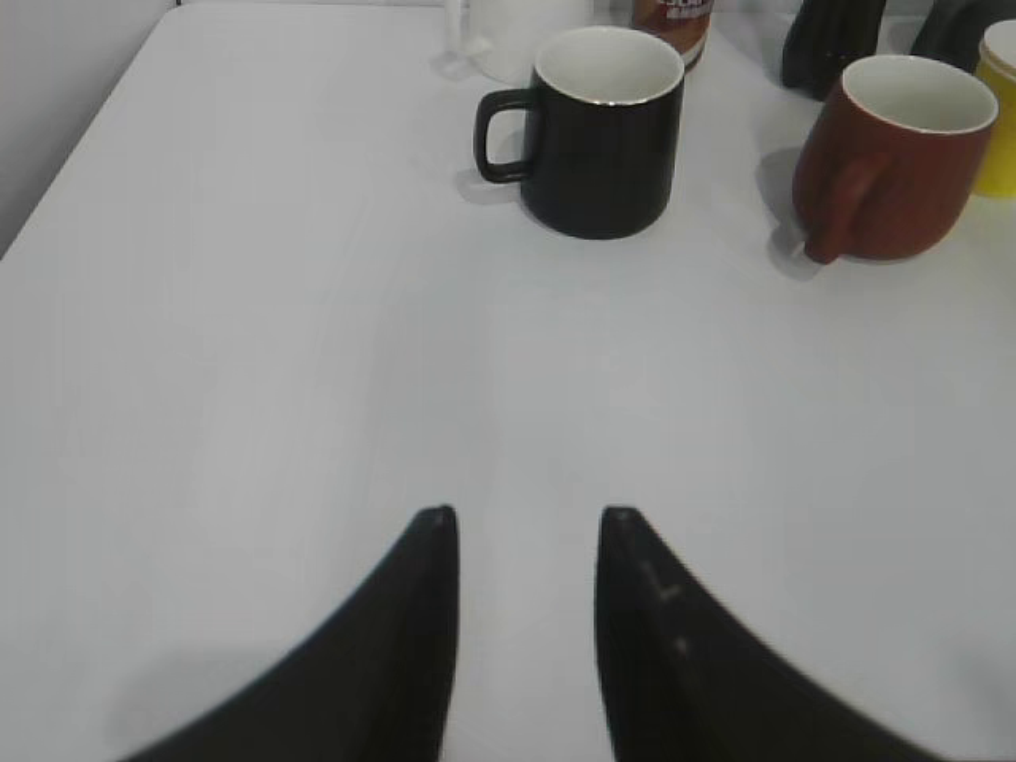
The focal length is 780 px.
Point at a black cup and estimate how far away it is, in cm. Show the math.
Location: (580, 127)
Opposite edges: (476, 117), (676, 141)
Apparent span = √((676 - 476)² + (141 - 117)²) = 201 px
Physical span ≈ 10.9 cm
Distance from the camera = focal length · physical span / apparent span = 780 · 10.9 / 201 = 42.3 cm
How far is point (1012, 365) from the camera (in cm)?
38.8
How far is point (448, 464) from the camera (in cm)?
34.4
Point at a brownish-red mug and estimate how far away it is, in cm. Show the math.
Location: (897, 143)
Opposite edges: (856, 256), (927, 59)
Apparent span = √((927 - 856)² + (256 - 59)²) = 209 px
Physical span ≈ 11.3 cm
Distance from the camera = focal length · physical span / apparent span = 780 · 11.3 / 209 = 42.2 cm
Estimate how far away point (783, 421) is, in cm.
36.2
